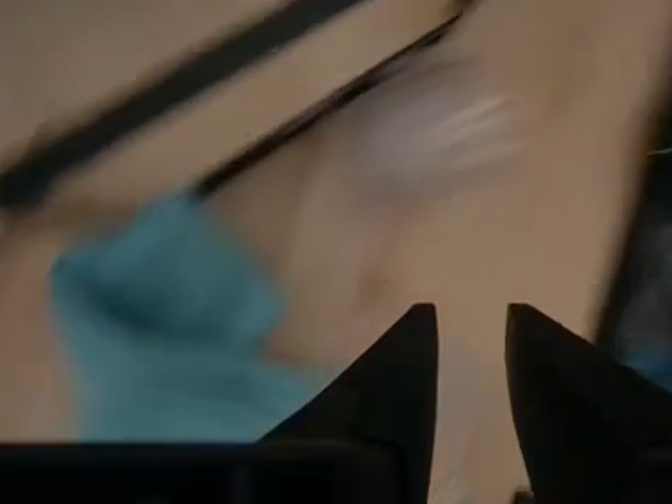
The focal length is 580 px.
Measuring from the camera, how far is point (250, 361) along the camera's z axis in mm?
303

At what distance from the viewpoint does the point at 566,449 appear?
71mm

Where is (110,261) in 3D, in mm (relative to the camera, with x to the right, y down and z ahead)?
(-98, 4, 271)

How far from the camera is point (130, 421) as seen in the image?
0.281 meters

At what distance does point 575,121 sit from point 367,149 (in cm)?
13.7

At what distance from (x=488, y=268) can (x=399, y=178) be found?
7.7cm

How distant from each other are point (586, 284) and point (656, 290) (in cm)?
5.0

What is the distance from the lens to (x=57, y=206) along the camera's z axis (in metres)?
0.318

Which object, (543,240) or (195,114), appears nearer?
(195,114)

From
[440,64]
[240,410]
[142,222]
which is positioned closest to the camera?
[142,222]

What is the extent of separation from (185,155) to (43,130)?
0.089m

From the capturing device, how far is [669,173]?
12.98 inches

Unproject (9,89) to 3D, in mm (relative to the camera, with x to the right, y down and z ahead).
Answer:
(-164, -83, 315)

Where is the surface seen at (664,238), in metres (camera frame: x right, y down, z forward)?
(0.206, -0.008, 0.335)

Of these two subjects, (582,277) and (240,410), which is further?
(582,277)

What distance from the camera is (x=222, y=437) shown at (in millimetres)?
304

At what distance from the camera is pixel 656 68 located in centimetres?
35.3

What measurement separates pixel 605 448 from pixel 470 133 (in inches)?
11.82

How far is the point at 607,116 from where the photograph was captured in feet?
1.148

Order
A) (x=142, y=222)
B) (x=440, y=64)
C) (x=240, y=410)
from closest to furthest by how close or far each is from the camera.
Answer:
1. (x=142, y=222)
2. (x=240, y=410)
3. (x=440, y=64)

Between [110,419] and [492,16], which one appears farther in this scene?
[492,16]

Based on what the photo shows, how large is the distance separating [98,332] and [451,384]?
0.626ft

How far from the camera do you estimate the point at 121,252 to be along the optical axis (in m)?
0.271
